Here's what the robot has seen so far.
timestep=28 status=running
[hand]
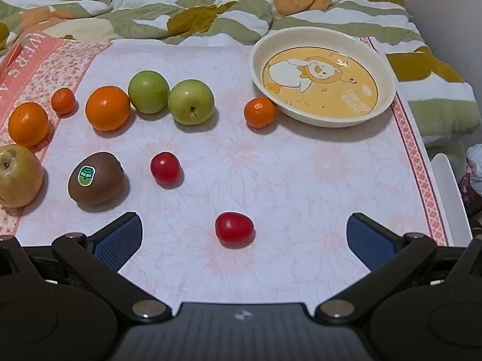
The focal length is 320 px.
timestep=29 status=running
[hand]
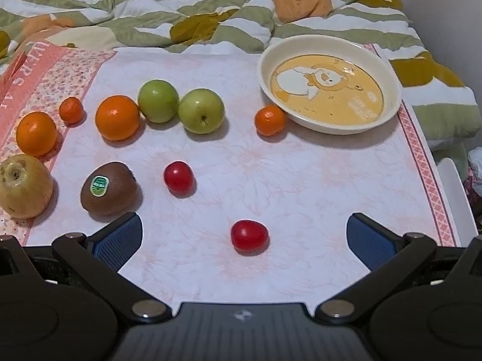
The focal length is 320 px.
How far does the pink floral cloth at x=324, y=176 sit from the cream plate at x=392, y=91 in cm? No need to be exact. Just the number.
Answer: 17
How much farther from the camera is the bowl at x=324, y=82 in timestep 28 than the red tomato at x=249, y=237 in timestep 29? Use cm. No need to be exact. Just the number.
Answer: 15
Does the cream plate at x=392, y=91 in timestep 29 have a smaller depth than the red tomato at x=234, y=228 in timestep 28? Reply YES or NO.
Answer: NO.
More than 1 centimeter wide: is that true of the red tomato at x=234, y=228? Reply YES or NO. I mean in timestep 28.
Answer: YES.
